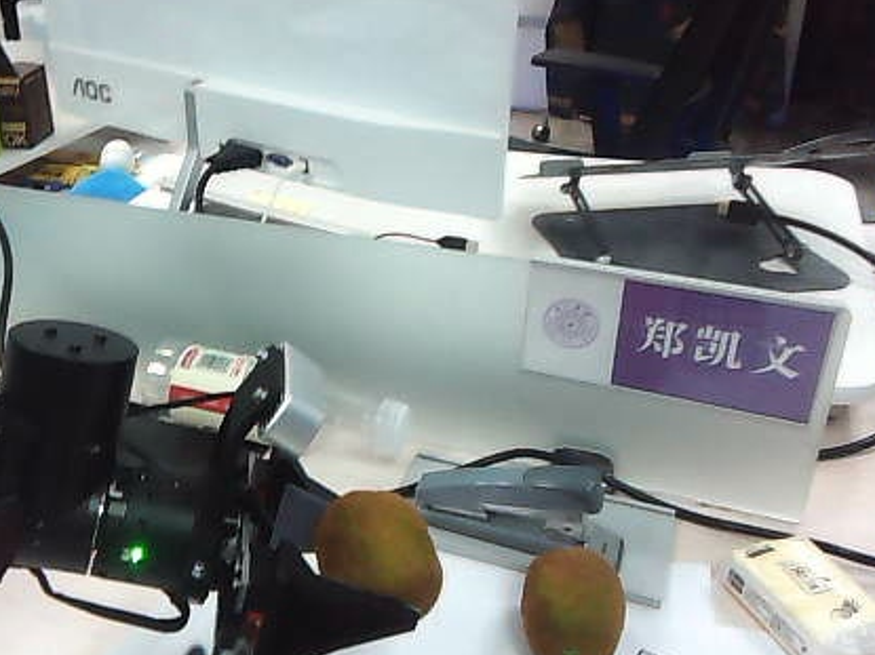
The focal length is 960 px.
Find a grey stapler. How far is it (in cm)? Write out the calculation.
Location: (530, 510)
Endpoints: (418, 490), (589, 515)
Size in the image = sqrt((589 - 418)^2 + (515 - 490)^2) = 173 px
Real size: about 11.0 cm
Depth = focal length * real size / size in the image = 960 * 11.0 / 173 = 61.0 cm
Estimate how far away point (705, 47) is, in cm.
146.1
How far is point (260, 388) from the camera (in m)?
0.438
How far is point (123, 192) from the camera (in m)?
1.072
